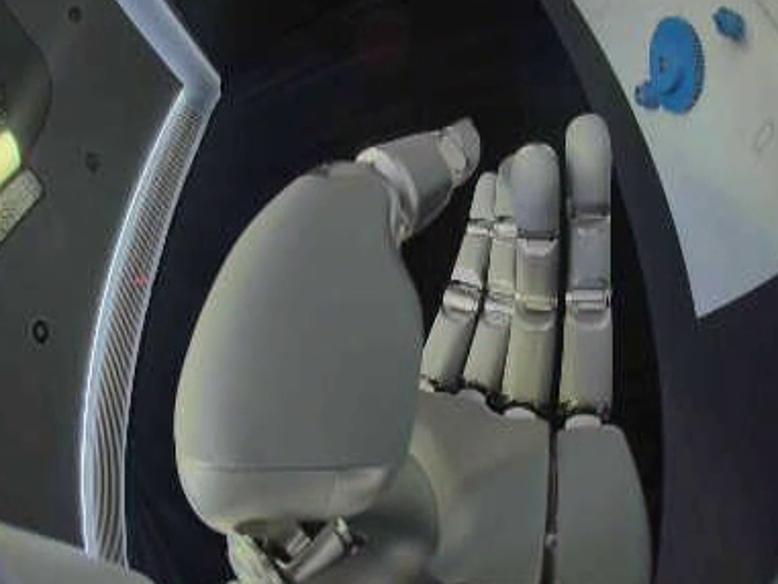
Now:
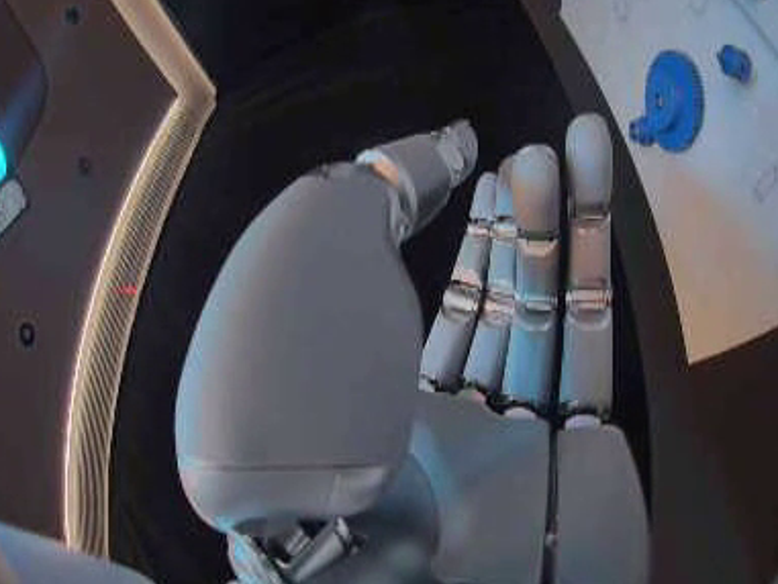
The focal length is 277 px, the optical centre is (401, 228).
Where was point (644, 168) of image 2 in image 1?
[649, 130]
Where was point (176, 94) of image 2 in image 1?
[181, 85]
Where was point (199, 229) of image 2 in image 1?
[209, 217]
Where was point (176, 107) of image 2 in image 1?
[181, 97]
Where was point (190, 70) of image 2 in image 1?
[194, 60]
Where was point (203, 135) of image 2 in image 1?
[209, 124]
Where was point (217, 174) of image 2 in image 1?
[225, 161]
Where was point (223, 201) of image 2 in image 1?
[233, 187]
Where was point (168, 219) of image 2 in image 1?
[177, 209]
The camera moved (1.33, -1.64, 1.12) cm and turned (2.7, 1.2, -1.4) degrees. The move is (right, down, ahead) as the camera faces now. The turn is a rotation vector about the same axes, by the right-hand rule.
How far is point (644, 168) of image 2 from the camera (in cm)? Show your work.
In image 1: (649, 130)
Lens distortion: too large to triangulate
Depth ≈ 19.8 cm
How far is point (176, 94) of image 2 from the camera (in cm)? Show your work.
In image 1: (181, 85)
Lens distortion: too large to triangulate
Depth ≈ 125.1 cm
